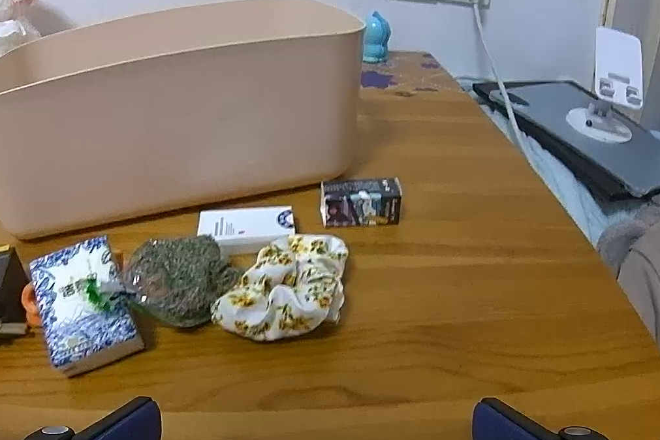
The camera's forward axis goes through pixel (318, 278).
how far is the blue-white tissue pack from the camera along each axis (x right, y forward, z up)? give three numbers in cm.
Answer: (-11.1, 21.1, -1.0)
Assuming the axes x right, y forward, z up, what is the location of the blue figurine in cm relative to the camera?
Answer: (7.4, 57.0, 32.5)
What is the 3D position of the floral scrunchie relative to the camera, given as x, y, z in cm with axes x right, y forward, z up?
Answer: (-1.7, 21.9, -0.3)
